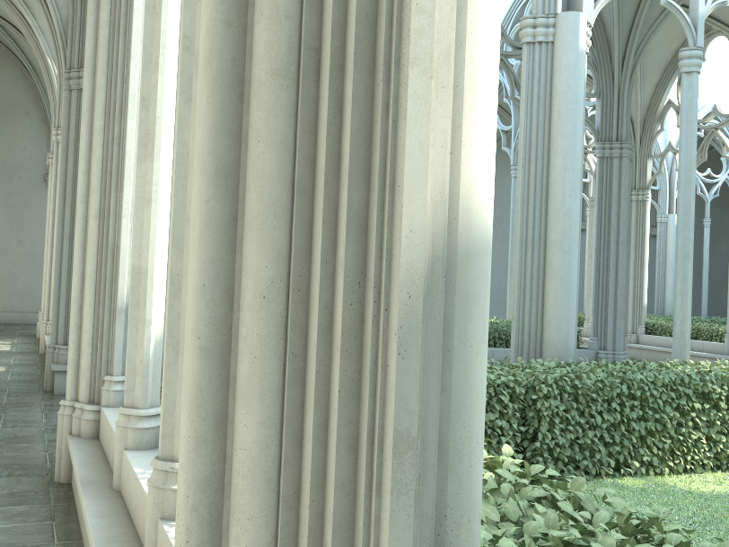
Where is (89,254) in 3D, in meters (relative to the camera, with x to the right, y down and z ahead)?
(-2.00, -0.14, 5.76)

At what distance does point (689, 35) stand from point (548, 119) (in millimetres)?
2036

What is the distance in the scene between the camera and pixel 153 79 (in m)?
4.36

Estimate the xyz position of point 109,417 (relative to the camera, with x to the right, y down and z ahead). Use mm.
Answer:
(-1668, 941, 5226)

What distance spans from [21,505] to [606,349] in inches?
403

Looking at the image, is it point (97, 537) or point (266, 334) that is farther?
point (97, 537)

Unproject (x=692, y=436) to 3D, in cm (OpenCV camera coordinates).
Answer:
(273, 135, 666)

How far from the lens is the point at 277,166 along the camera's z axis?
1500 mm

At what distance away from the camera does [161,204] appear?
4401mm

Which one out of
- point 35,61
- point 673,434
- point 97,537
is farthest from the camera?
point 35,61

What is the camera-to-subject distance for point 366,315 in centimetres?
143

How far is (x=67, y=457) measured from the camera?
5758mm

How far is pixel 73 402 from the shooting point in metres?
5.78

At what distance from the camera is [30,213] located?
21.6 meters

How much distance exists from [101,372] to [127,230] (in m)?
1.03

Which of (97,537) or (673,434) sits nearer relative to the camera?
(97,537)

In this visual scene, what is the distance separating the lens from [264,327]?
150 centimetres

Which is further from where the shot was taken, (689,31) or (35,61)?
(35,61)

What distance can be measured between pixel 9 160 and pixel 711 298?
1000 inches

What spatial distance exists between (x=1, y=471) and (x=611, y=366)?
15.8 ft

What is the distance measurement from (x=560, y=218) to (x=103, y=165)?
3.92 metres

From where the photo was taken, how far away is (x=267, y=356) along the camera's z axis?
1.50m

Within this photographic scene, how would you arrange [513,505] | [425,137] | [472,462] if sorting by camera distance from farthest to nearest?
[513,505]
[472,462]
[425,137]
